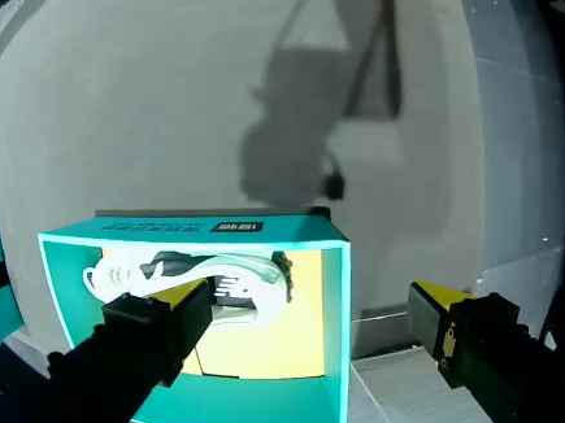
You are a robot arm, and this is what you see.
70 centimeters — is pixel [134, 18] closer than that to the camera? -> yes
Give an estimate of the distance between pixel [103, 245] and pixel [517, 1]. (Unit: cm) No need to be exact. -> Roughly 237 centimeters in a straight line.
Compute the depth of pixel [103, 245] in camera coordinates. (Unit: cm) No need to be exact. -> 24 centimeters, roughly.
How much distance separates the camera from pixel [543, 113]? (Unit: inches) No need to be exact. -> Approximately 41 inches.
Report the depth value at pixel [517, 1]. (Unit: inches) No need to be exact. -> Its depth is about 36 inches.
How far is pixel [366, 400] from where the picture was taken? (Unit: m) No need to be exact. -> Approximately 0.33 meters.
